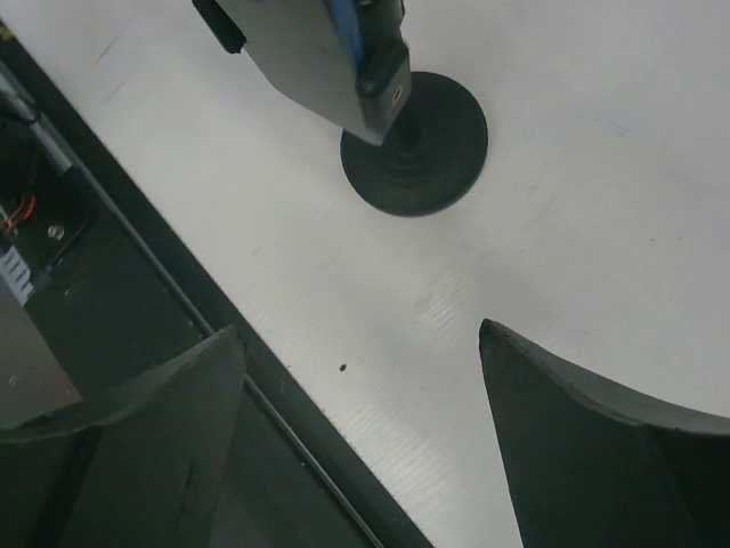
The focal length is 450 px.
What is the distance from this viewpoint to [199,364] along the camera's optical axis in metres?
0.108

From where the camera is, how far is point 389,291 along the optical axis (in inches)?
13.52

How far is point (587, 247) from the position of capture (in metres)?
0.311

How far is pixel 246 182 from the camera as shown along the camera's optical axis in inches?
15.05

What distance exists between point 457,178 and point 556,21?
139 mm

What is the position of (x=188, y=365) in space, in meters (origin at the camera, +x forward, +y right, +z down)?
(0.105, -0.042, 0.020)

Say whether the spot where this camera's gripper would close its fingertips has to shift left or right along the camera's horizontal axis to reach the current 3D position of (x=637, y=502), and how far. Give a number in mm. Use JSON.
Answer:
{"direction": "right", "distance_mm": 40}

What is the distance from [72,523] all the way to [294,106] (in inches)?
14.30

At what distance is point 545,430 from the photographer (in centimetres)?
9.4

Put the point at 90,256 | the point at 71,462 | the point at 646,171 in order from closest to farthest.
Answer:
1. the point at 71,462
2. the point at 646,171
3. the point at 90,256

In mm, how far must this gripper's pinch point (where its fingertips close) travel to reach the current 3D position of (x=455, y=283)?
195

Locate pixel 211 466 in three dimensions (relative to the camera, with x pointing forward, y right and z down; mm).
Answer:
(115, -40, 48)

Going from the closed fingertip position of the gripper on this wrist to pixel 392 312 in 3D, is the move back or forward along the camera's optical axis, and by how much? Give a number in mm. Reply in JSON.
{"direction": "forward", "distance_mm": 192}

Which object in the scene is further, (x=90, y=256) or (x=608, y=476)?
(x=90, y=256)

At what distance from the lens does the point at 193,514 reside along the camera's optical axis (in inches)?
4.05

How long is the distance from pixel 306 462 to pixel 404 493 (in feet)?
0.258

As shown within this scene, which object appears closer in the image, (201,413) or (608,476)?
(608,476)

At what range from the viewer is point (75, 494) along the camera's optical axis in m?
0.062

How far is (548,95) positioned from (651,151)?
0.269ft

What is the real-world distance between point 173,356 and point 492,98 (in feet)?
1.098

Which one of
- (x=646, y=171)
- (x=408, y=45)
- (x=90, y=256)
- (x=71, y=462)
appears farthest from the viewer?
(x=90, y=256)

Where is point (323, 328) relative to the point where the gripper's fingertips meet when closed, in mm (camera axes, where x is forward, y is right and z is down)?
(205, -33, 21)

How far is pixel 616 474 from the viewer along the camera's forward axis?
6.8 cm

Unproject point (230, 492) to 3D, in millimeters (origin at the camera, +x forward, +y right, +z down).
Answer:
(358, -110, 172)

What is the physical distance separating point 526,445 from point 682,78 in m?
0.323

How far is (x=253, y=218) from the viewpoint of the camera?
0.378m
